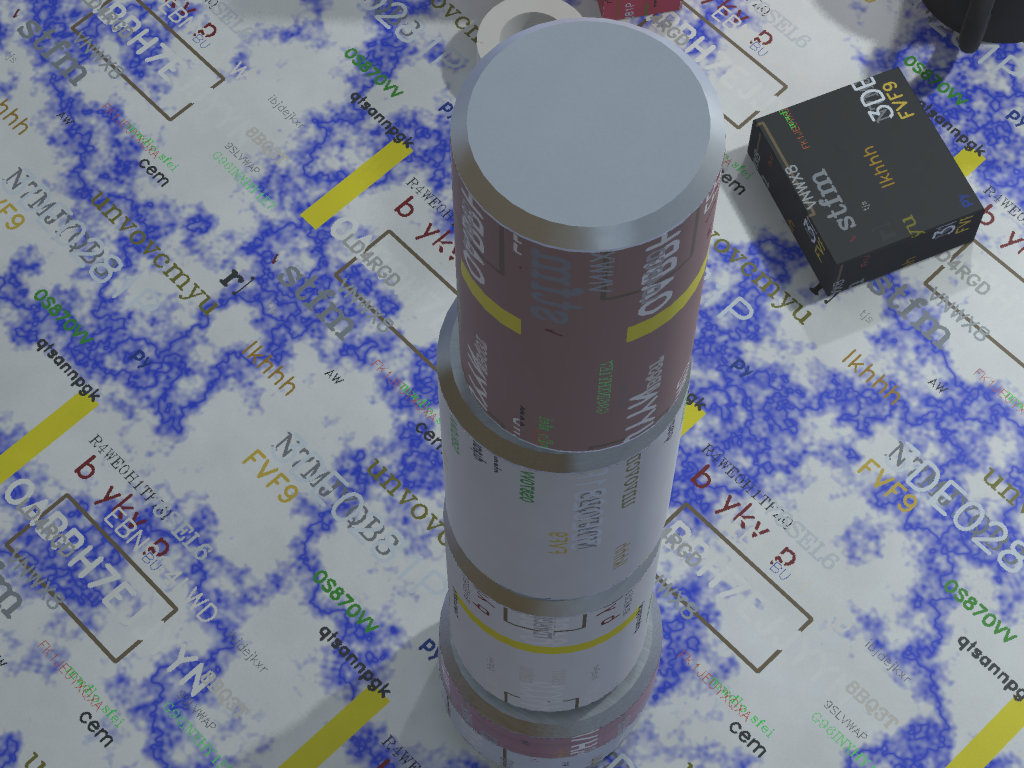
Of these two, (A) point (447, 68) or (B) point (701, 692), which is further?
(A) point (447, 68)

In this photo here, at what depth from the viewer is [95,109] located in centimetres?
100.6

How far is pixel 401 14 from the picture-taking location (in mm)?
1030

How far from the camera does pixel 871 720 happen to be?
2.879 feet

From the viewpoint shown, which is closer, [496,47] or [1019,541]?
[496,47]

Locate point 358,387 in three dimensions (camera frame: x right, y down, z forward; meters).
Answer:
(-0.067, 0.002, 0.943)

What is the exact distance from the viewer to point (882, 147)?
37.96 inches

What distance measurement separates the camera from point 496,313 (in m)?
0.55

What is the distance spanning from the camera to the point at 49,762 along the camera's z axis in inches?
34.23

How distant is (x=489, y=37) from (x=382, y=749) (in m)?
0.34

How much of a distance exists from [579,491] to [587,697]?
0.19 m

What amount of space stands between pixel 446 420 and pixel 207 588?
0.974 feet

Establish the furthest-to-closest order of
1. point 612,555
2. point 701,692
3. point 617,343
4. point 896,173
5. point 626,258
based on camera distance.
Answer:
point 896,173
point 701,692
point 612,555
point 617,343
point 626,258

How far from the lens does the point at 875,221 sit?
0.95 metres

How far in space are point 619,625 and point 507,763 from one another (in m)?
0.14

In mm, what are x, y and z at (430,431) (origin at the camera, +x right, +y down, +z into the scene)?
(-35, 20, 934)

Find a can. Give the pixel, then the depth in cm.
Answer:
[582,228], 50.3 cm

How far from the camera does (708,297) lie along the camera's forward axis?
0.96m
